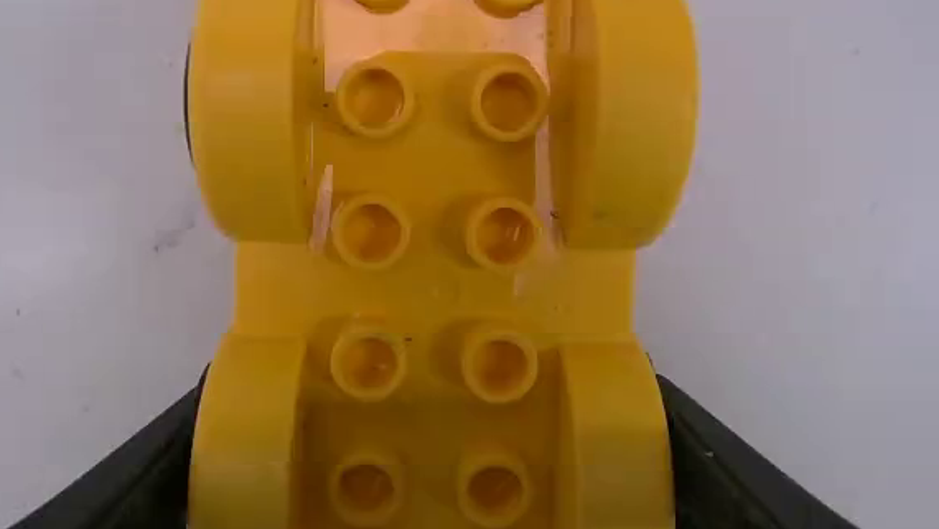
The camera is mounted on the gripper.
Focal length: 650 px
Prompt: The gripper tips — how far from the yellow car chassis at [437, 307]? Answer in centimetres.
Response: 2.4

